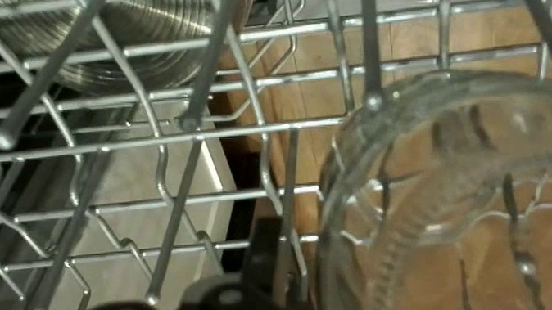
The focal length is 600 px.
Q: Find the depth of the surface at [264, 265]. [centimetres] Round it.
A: 13 cm
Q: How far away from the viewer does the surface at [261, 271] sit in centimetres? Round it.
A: 13 cm
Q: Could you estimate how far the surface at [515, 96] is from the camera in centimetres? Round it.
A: 12 cm
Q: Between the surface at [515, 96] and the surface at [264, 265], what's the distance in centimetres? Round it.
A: 6 cm
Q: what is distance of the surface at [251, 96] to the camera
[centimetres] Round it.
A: 26 cm
